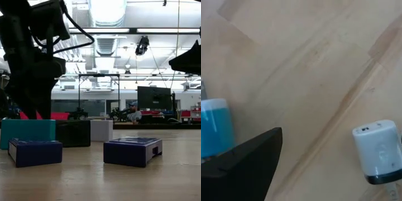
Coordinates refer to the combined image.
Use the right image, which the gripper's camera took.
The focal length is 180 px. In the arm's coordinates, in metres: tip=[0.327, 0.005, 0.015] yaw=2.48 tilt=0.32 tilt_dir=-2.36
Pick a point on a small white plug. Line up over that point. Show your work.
Small white plug: at (380, 152)
Spot straight below the gripper: (338, 125)
Offset right in the picture ~ 0.022 m
Offset up in the picture ~ -0.012 m
Picture right, in the arm's axes = (cos(yaw), sin(yaw)) = (cos(2.48), sin(2.48)) = (-0.789, 0.614)
Picture up, in the arm's axes = (-sin(yaw), cos(yaw)) = (-0.614, -0.789)
Move = offset right * picture right + offset up * picture up = 0.022 * (-0.789, 0.614) + (-0.012) * (-0.614, -0.789) = (-0.010, 0.023) m
Target = tip + move = (0.327, 0.005) + (-0.010, 0.023) = (0.317, 0.028) m
Distance to move = sqrt((-0.010)**2 + 0.023**2) = 0.025 m
Already lined up (within 0.02 m)? 0.025 >= 0.02, so no
